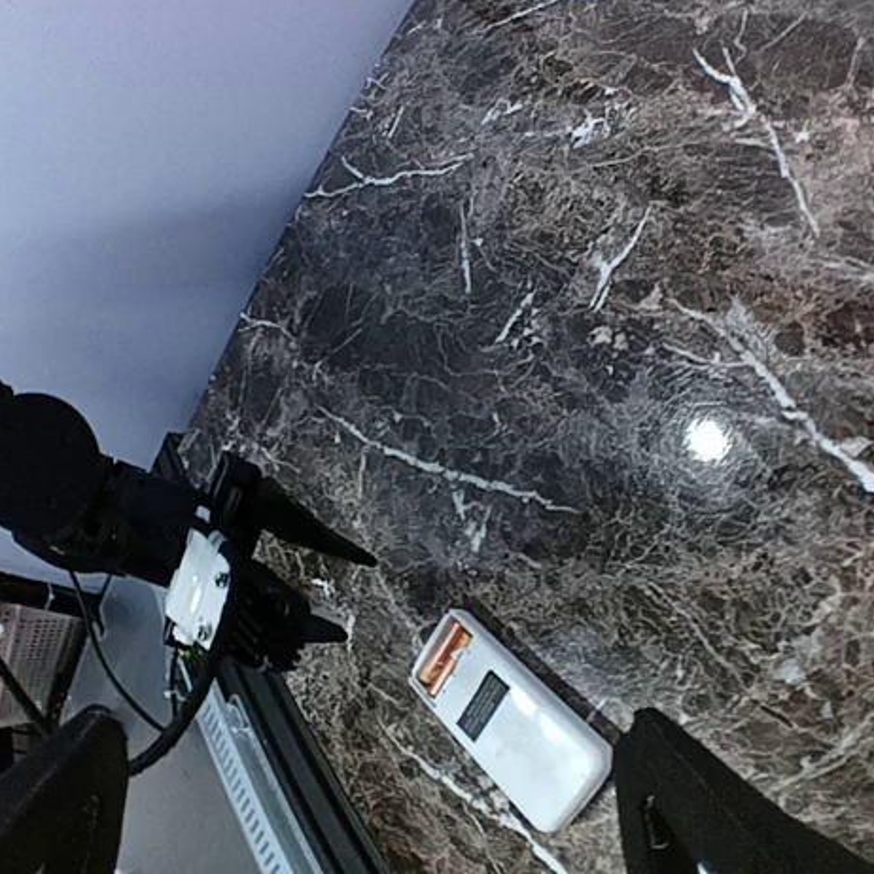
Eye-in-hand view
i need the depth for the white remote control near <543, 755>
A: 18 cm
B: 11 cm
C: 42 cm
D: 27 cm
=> D
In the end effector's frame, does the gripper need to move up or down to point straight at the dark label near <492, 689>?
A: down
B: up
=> A
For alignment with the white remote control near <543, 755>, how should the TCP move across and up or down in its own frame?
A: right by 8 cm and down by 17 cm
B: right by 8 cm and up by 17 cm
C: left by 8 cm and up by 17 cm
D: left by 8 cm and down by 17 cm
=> A
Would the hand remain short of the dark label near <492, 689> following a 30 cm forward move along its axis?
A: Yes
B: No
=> B
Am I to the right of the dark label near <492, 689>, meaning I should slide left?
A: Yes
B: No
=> B
